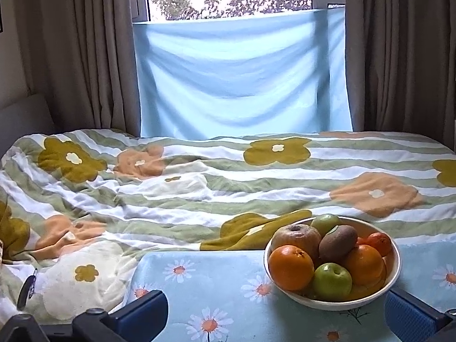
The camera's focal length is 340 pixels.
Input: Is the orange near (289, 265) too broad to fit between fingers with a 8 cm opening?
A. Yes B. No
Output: B
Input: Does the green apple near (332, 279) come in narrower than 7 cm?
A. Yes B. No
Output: A
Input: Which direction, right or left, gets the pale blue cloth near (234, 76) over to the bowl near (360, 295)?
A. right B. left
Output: A
